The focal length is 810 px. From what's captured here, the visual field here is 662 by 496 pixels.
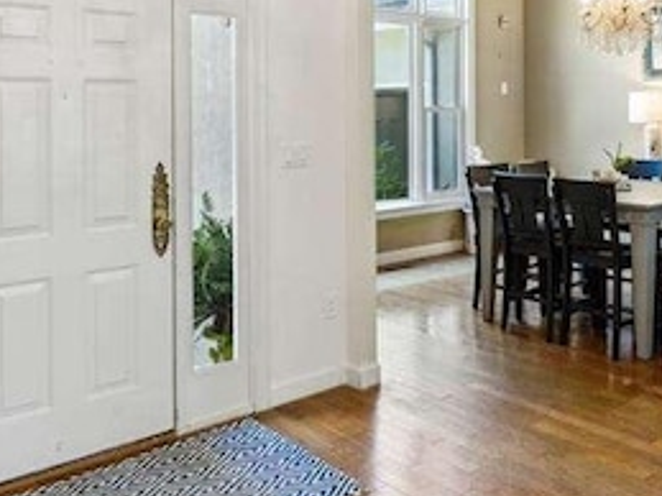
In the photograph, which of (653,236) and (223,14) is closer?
(223,14)

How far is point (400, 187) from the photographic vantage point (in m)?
7.72

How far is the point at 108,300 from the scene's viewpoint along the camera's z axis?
3.54 metres

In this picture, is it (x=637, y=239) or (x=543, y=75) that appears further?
(x=543, y=75)

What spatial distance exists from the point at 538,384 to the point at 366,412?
927 millimetres

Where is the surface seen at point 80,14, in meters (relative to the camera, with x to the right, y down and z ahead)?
(-0.98, -0.94, 3.30)

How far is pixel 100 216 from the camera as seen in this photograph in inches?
137

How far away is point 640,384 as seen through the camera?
161 inches

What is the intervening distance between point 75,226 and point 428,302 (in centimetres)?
321

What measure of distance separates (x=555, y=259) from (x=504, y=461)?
195 centimetres

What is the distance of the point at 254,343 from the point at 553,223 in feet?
6.73

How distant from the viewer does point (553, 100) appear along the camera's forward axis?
26.8 ft

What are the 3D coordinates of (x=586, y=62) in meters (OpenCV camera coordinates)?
(2.60, -1.88, 7.77)

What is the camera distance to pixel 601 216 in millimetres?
4533

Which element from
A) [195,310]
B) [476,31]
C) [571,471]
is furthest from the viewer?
[476,31]

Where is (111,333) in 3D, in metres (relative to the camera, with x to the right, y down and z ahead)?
(-0.88, 0.34, 3.57)

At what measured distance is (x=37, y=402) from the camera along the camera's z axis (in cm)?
343

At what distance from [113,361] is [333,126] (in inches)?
59.1

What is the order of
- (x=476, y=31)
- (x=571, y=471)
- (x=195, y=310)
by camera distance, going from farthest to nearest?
(x=476, y=31), (x=195, y=310), (x=571, y=471)

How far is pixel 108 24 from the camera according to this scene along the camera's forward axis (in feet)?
11.1

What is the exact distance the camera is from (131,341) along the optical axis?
3.62 m

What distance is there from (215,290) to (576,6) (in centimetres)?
558
